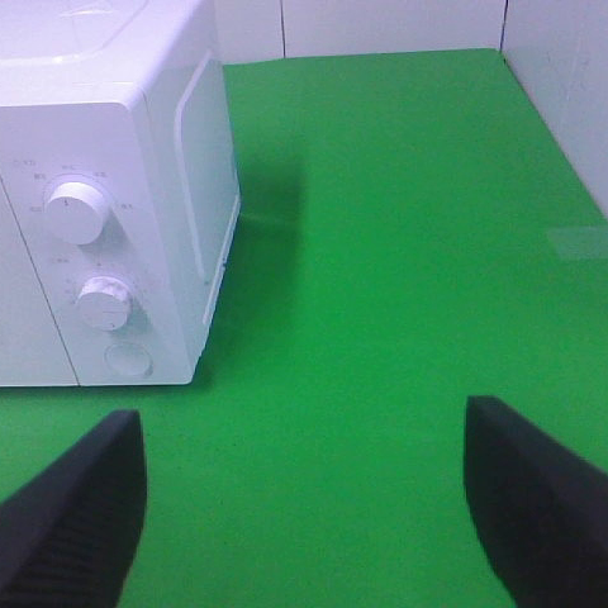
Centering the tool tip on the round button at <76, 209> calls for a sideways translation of thirteen centimetres to the left.
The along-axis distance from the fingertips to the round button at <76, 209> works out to twenty-eight centimetres.
